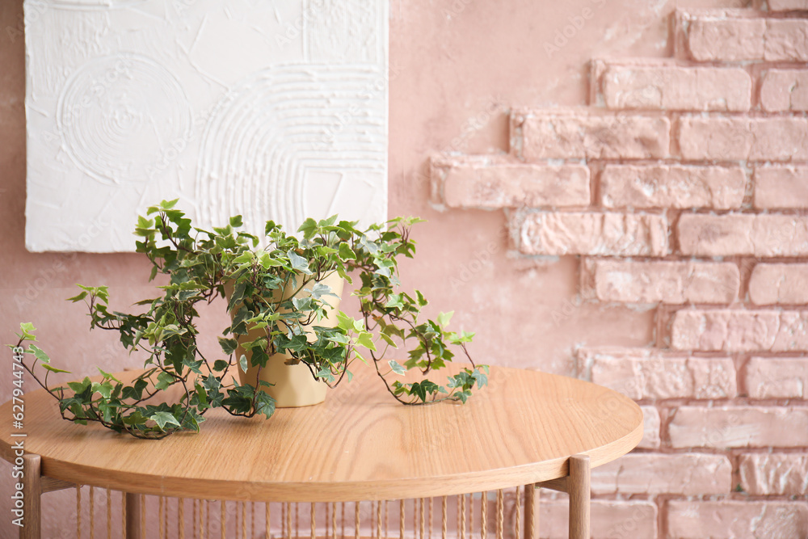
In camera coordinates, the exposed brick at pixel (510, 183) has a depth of 48.6in.
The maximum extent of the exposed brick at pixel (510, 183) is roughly 8.6in.
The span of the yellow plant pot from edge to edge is 5.1in.
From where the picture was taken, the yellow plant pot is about 33.3in away.
